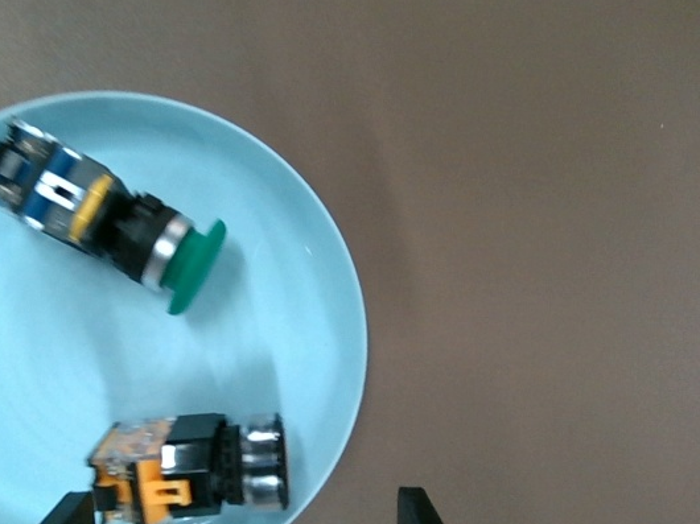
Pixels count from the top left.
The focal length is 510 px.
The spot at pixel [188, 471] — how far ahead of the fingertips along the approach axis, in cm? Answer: 0.5 cm
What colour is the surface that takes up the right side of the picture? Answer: Greyish brown
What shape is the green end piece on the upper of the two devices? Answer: It is a flat, round disc, like a mushroom cap.
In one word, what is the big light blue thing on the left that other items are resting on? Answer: Plate
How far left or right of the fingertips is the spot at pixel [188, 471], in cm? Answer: 2.1 cm to the left
